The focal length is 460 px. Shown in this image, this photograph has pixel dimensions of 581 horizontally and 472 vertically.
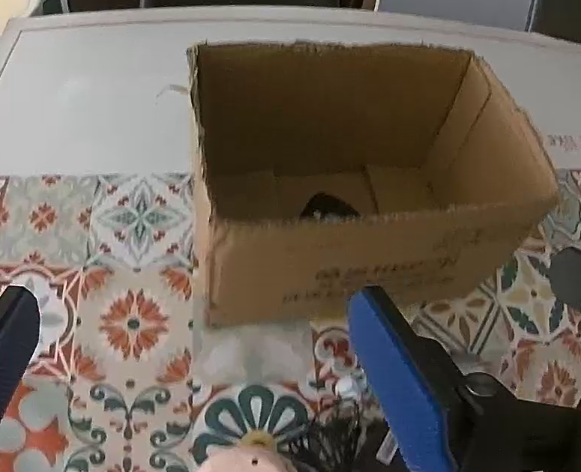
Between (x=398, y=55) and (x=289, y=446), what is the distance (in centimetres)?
29.5

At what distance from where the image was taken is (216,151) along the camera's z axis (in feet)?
1.24

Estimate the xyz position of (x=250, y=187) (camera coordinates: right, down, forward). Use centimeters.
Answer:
(-3.6, -4.3, 40.6)

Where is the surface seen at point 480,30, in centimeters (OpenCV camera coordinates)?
(32.1, -31.1, 64.6)

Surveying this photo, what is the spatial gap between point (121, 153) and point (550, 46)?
0.72 metres

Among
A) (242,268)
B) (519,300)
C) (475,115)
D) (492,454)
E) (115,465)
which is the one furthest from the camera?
(519,300)

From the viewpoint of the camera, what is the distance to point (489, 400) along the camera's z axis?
0.265 ft

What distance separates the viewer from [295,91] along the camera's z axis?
33.7cm

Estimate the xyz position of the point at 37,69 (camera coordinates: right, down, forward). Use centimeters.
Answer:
(-30.3, -19.9, 46.8)

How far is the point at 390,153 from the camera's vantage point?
424 mm

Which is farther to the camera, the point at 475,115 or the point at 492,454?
the point at 475,115

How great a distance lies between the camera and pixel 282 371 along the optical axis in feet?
1.11

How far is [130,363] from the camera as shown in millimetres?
322

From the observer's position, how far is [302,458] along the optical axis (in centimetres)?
28.7

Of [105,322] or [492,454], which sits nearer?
[492,454]

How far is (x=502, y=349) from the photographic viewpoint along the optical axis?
1.221 feet

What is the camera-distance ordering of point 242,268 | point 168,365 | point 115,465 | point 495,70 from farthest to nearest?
point 495,70 → point 168,365 → point 115,465 → point 242,268

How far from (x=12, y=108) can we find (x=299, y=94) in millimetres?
330

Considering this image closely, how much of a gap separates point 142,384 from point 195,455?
6.6 cm

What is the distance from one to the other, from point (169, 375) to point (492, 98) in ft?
1.06

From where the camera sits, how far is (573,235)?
0.45 meters

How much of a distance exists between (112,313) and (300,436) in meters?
0.17

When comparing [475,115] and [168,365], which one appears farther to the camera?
[475,115]
